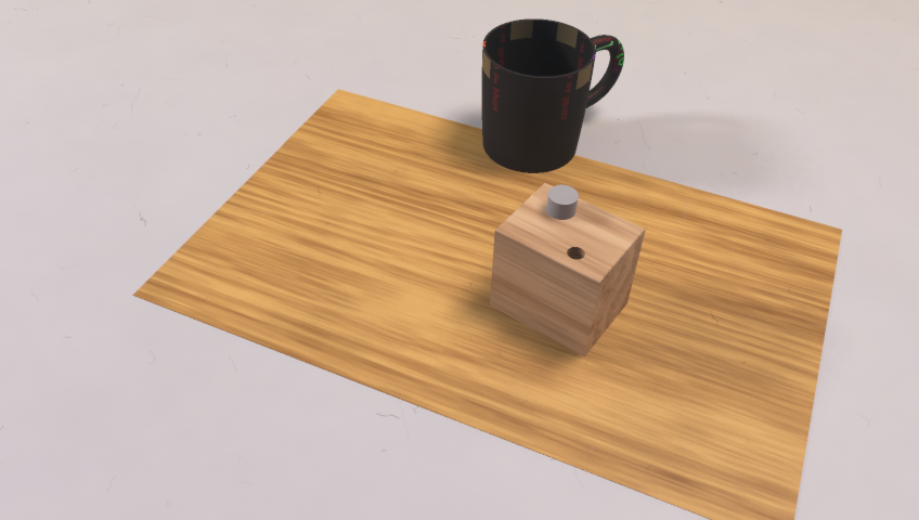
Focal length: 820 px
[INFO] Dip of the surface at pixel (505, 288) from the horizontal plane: 90°
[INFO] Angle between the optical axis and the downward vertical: 45°
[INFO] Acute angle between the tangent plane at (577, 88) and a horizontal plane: 89°
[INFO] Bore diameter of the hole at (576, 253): 0.9 cm
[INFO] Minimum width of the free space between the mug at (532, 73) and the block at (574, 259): 7.7 cm
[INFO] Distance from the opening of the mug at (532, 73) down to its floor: 7.1 cm
